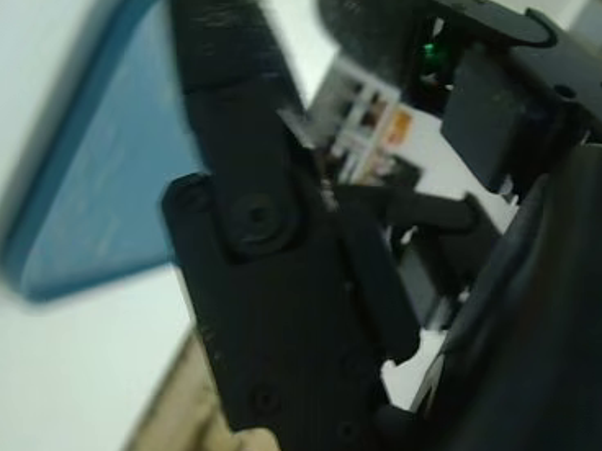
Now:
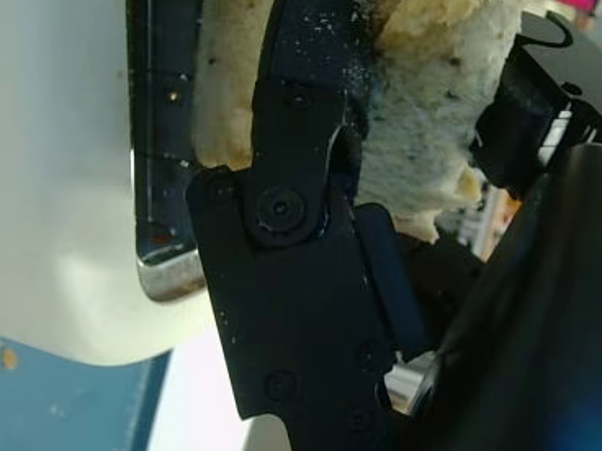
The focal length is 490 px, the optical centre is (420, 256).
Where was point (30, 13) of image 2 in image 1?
out of view
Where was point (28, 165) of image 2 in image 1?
out of view
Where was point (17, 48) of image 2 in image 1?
out of view
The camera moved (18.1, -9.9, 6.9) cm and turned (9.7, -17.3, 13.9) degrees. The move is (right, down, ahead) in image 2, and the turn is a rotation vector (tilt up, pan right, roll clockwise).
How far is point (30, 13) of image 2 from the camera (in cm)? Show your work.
In image 1: out of view, so can't triangulate
Depth by eye ≈ 9.1 cm
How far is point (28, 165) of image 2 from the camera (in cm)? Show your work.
In image 1: out of view, so can't triangulate
Depth by eye ≈ 9.9 cm
